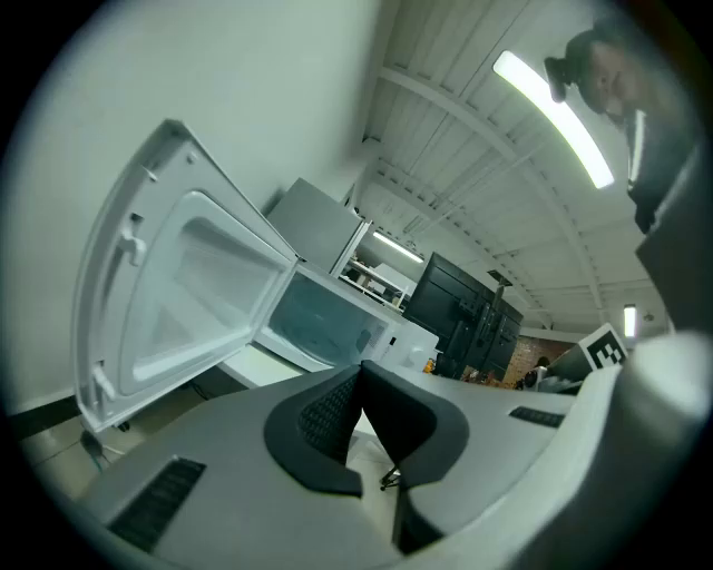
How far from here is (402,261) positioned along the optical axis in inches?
127.50

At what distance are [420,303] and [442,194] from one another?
172.2 cm

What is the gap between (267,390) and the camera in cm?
6.6

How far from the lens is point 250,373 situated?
0.28 metres

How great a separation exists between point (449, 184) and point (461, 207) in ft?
1.35

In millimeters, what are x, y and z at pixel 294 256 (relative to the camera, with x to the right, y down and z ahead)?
(-132, -57, 333)

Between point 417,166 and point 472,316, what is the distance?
1.86 m

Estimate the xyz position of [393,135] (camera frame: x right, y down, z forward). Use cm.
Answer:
(40.6, -170.7, 153.1)

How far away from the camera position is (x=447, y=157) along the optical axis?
4.843 ft

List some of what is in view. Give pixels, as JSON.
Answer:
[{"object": "open door", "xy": [179, 302]}]

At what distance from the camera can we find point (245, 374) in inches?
10.66

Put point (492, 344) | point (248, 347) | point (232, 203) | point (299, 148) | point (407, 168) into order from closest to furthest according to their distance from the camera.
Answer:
point (232, 203)
point (248, 347)
point (299, 148)
point (492, 344)
point (407, 168)

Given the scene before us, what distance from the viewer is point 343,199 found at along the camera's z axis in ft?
5.34

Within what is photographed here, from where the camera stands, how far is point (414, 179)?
2015 mm

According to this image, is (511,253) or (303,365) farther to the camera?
(511,253)

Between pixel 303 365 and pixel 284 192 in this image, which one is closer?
pixel 303 365

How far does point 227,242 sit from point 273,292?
21.6cm

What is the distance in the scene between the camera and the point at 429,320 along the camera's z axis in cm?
119.7
